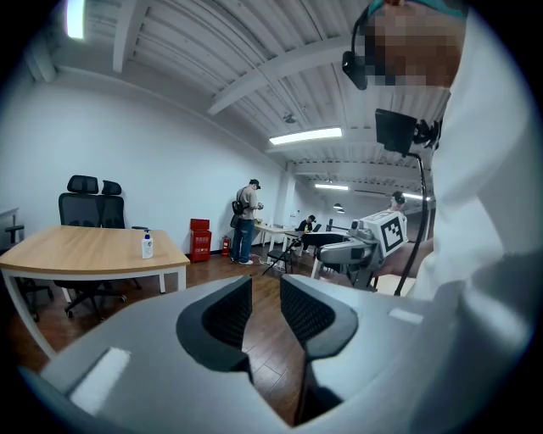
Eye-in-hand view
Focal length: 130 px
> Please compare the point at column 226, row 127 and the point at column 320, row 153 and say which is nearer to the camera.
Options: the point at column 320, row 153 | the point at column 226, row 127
the point at column 226, row 127
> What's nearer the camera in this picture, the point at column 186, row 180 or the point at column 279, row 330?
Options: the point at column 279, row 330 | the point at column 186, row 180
the point at column 279, row 330
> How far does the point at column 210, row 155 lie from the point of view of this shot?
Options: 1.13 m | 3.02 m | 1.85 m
1.85 m
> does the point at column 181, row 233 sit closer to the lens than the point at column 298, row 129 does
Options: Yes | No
Yes
